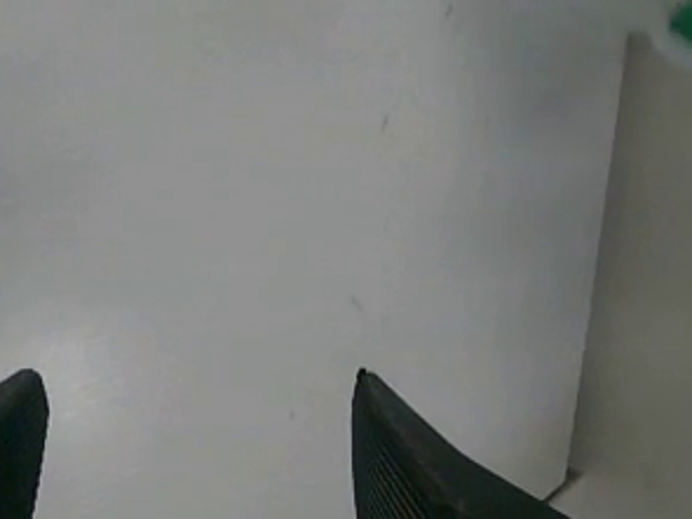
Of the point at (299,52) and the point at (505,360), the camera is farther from the point at (505,360).
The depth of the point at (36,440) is 13.9 cm.
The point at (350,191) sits 47.8 cm from the camera.
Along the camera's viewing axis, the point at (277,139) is 42.0 cm out.
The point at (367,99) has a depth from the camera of 47.5 cm.
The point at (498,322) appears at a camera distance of 66.8 cm.
